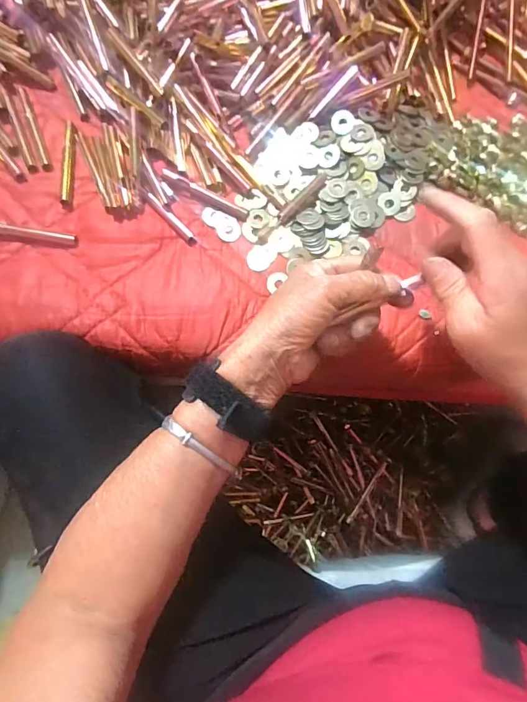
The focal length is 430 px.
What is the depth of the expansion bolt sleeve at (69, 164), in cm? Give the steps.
Opposite edges: (71, 122), (65, 208)
Physical size ≈ 8.1 cm
Apparent size = √((71 − 65)² + (208 − 122)²) = 86 px
Distance = focal length × physical size / apparent size = 430 × 8.1 / 86 = 40.5 cm
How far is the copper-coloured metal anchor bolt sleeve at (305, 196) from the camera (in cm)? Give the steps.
Opposite edges: (279, 223), (327, 176)
Physical size ≈ 6.2 cm
Apparent size = √((327 − 279)² + (223 − 176)²) = 67 px
Distance = focal length × physical size / apparent size = 430 × 6.2 / 67 = 39.8 cm
